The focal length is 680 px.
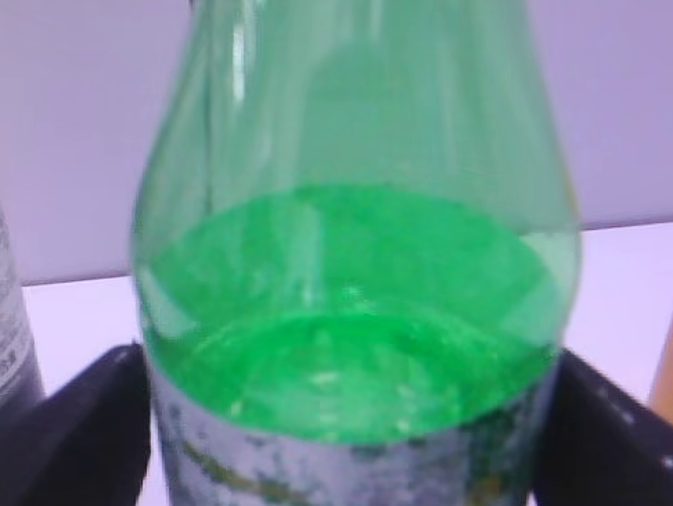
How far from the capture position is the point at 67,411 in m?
0.09

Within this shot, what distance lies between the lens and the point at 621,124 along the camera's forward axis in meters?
0.40

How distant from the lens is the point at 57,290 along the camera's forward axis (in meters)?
0.33

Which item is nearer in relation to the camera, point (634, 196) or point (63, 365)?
point (63, 365)

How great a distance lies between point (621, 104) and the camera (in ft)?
1.30

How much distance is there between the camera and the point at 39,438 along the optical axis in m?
0.09

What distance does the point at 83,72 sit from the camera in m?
0.31

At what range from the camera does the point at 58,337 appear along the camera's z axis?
11.56 inches

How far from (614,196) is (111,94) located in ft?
0.99

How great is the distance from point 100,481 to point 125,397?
1.3 centimetres

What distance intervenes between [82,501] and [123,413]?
0.050ft

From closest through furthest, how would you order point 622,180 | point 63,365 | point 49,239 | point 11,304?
point 11,304
point 63,365
point 49,239
point 622,180

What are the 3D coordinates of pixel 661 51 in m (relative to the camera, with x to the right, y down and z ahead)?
(0.182, -0.113, 0.383)

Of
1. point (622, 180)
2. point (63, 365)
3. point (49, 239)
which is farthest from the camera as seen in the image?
point (622, 180)

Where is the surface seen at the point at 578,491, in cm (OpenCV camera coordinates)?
(3.5, 3.4, 10.1)

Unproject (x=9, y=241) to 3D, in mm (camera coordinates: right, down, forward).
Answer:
(-92, -3, 190)

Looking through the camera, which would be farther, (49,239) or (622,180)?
(622,180)

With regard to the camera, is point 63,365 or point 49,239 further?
point 49,239

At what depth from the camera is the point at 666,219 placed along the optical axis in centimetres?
43.5

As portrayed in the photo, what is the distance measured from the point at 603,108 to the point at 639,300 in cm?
12.3

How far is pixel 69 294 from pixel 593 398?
0.903ft

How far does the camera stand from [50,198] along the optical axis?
34.0 centimetres

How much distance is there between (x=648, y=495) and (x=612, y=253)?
31.4 cm
